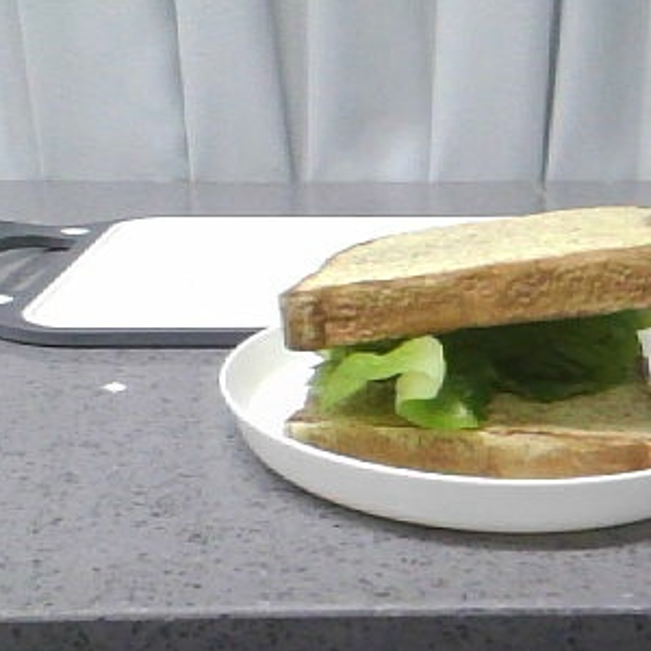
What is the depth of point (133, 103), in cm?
81.8
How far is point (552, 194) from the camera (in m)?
0.849
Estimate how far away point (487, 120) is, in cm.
82.7
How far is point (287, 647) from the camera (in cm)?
26.5
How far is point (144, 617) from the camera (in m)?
0.261
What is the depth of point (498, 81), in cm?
81.5
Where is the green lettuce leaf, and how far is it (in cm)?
(604, 359), 34.0 cm
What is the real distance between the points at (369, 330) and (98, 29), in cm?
61.6
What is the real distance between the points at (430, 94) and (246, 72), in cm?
14.4
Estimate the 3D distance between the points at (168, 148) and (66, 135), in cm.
7.8
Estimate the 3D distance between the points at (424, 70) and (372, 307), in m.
0.608
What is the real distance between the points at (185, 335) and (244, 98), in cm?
43.1
